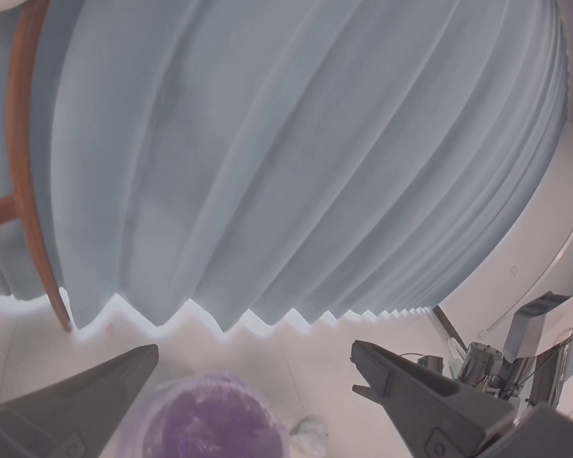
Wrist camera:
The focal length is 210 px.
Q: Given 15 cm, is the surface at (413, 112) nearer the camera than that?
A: No.
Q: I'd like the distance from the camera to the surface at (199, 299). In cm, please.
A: 55.9 cm.
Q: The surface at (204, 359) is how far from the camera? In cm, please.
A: 47.3 cm.
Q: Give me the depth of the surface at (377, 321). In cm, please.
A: 116.2 cm.
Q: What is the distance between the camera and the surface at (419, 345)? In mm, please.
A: 1256 mm.
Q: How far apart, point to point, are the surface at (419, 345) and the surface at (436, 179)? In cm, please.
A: 132.7 cm.
